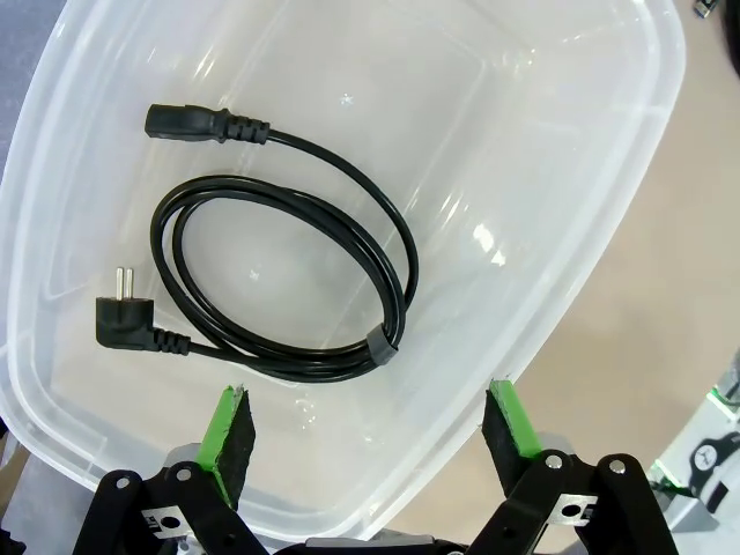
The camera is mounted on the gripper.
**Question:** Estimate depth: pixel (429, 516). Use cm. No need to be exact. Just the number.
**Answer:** 36

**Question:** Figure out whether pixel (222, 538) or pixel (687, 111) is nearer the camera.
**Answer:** pixel (222, 538)

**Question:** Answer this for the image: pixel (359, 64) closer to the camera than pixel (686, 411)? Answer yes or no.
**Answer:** Yes

